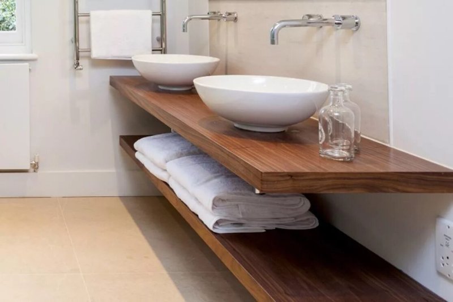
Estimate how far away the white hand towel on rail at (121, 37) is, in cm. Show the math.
Opposite edges: (90, 34), (151, 34)
Real size: about 34.5 cm
Size in the image = 151 - 90 = 61 px
Focal length: about 620 px
Distance = focal length * real size / size in the image = 620 * 34.5 / 61 = 350.7 cm
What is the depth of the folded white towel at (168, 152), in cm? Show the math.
Opposite edges: (134, 144), (202, 152)
Real size: about 30.2 cm
Size in the image = sqrt((202 - 134)^2 + (152 - 144)^2) = 68 px
Distance = focal length * real size / size in the image = 620 * 30.2 / 68 = 275.4 cm
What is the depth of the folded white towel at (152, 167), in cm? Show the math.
Opposite edges: (134, 155), (168, 179)
Real size: about 18.2 cm
Size in the image = sqrt((168 - 134)^2 + (179 - 155)^2) = 42 px
Distance = focal length * real size / size in the image = 620 * 18.2 / 42 = 268.7 cm
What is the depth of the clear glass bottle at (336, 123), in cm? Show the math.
Opposite edges: (336, 86), (336, 160)
Real size: about 19.5 cm
Size in the image = 160 - 86 = 74 px
Distance = focal length * real size / size in the image = 620 * 19.5 / 74 = 163.4 cm
